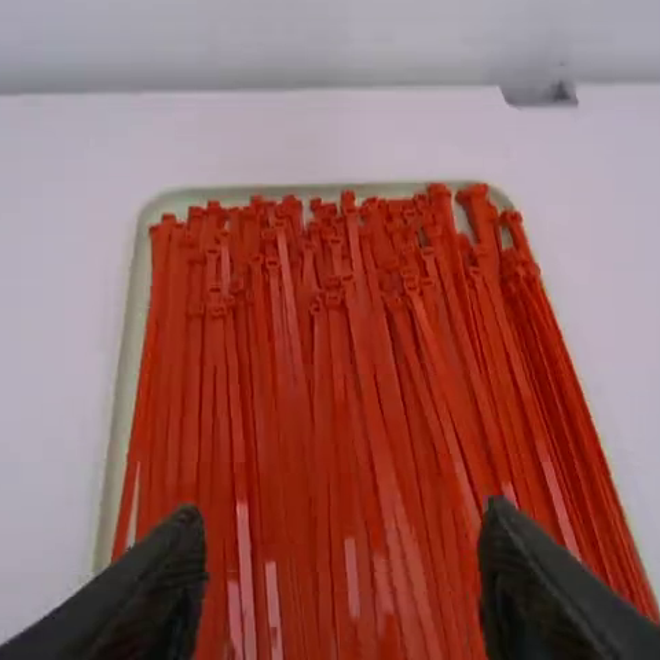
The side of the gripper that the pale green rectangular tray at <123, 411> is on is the left.
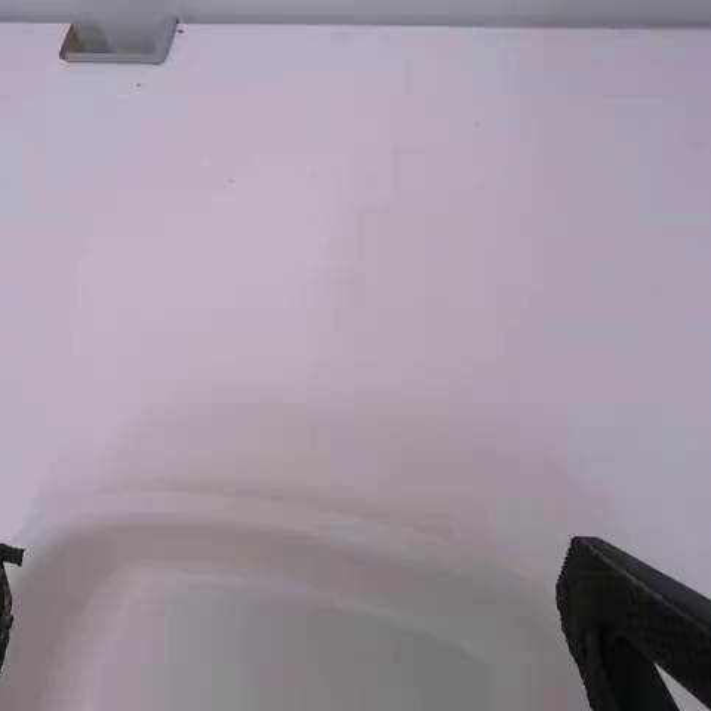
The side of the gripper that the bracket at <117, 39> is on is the left.
